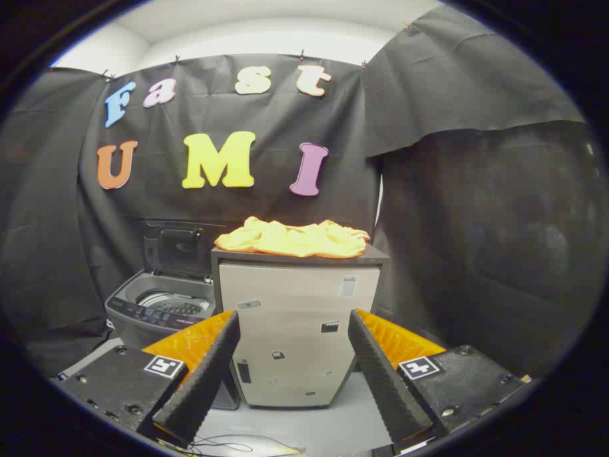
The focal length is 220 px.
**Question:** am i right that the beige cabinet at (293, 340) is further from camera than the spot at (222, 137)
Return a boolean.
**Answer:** False

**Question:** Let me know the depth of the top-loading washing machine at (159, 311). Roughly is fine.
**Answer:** Approx. 48 centimeters.

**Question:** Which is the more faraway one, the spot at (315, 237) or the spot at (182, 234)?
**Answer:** The spot at (182, 234).

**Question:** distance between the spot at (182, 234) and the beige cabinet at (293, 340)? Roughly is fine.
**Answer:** Approx. 54 centimeters.

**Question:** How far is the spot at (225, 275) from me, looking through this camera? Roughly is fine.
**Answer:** Approx. 42 centimeters.

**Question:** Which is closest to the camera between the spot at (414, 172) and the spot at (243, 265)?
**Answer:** The spot at (243, 265).

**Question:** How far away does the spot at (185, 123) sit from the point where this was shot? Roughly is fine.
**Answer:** Approx. 85 centimeters.

